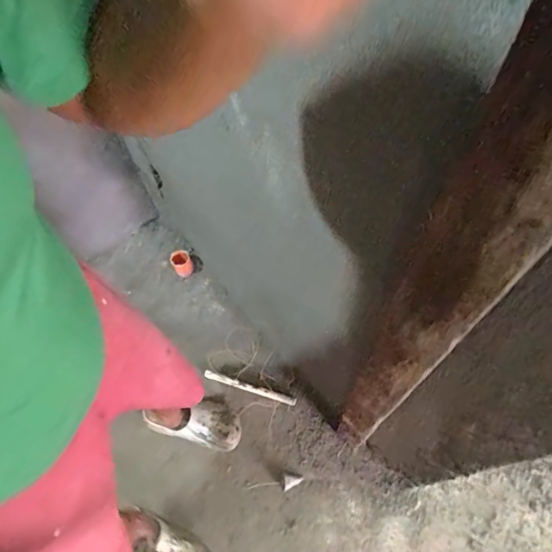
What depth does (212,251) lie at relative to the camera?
1.51 metres

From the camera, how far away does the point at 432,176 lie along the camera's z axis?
1.235 ft

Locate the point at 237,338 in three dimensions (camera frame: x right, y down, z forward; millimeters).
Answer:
(-127, 206, 1419)

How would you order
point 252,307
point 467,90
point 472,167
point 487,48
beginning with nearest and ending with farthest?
point 487,48 → point 467,90 → point 472,167 → point 252,307

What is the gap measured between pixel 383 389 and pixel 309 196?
0.32m

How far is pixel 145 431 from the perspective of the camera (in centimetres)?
129.7

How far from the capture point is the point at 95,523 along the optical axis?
633mm

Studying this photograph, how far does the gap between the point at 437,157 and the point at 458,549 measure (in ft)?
3.77

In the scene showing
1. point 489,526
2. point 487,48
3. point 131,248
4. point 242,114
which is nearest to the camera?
point 487,48

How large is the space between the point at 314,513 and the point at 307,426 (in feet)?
0.74

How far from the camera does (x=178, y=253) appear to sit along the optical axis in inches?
59.27

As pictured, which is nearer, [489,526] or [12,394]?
[12,394]

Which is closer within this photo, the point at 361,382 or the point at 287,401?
the point at 361,382

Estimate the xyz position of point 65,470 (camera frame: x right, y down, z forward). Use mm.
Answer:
(-263, 242, 536)

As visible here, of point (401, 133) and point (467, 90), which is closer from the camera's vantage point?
point (467, 90)

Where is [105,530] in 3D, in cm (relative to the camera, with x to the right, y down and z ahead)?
(-26.7, 39.9, 67.4)

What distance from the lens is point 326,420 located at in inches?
49.91

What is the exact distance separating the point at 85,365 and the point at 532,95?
0.40m

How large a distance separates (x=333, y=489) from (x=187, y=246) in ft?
3.07

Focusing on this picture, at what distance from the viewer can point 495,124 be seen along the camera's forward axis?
29.9cm

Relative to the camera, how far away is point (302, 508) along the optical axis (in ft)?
3.85

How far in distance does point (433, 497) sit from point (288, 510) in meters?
0.40

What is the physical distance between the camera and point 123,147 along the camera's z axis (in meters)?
1.37
